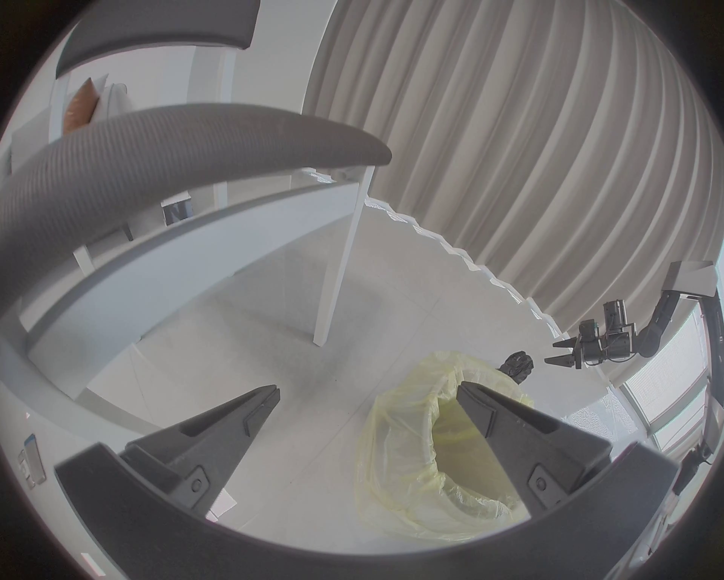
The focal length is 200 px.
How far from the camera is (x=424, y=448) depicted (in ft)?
0.604

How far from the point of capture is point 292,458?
12.16 inches

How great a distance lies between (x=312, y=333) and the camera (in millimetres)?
549

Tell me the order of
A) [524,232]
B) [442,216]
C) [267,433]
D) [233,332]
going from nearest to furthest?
[267,433]
[233,332]
[524,232]
[442,216]

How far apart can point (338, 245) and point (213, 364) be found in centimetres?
42.2

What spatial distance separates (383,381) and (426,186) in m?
1.230

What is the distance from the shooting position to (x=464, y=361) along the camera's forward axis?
0.297 meters

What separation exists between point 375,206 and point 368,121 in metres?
0.642

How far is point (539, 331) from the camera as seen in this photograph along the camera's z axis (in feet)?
3.015

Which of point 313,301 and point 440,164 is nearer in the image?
point 313,301

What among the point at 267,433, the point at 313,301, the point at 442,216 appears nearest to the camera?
the point at 267,433

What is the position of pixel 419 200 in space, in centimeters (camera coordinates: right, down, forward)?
(39.8, -63.3, 126.8)

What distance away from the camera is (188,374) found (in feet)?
1.151

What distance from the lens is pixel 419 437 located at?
195 millimetres

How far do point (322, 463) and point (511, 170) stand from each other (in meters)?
1.498

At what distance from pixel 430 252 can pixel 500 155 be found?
722 mm

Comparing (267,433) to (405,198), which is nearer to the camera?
(267,433)

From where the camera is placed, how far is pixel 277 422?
0.356 metres

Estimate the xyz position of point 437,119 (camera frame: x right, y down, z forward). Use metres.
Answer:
(0.456, -1.038, 0.900)

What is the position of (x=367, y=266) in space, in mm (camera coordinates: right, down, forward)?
(23, -110, 868)

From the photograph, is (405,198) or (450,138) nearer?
(450,138)

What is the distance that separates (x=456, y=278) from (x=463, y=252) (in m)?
0.328

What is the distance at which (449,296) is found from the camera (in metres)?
0.880
